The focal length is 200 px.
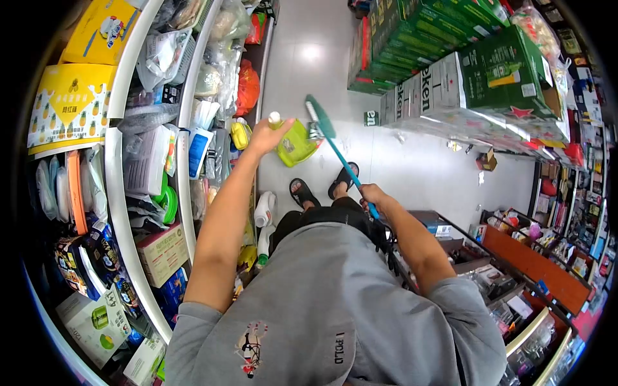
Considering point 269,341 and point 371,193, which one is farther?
point 371,193

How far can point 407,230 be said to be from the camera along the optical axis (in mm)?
409

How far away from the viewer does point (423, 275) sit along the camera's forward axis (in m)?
0.327

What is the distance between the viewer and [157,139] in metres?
0.398

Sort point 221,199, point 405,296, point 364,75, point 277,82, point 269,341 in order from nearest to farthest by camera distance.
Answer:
point 269,341
point 405,296
point 221,199
point 364,75
point 277,82

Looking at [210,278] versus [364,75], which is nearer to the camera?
[210,278]

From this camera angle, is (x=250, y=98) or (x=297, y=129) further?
(x=297, y=129)

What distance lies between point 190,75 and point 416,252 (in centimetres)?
75.9

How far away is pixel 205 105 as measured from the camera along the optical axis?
1.943 ft

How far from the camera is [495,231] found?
4.728ft

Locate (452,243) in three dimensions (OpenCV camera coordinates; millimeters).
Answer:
(906, 352, 1104)

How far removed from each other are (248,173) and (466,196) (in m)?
1.954

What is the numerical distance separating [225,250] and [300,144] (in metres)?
1.050

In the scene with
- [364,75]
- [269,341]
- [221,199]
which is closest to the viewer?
[269,341]

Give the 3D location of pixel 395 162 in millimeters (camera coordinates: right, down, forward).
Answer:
(564, -219, 1395)

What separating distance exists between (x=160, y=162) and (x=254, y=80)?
74.3 cm

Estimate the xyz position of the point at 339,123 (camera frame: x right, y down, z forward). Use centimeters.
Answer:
(13.7, -46.3, 128.1)

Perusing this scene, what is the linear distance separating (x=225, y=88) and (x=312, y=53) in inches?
30.88

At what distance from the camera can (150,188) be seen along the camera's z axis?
377mm

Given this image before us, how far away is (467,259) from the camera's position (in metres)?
0.903

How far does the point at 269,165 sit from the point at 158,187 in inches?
35.01

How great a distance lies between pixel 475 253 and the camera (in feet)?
3.108

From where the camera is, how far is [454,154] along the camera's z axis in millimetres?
1415
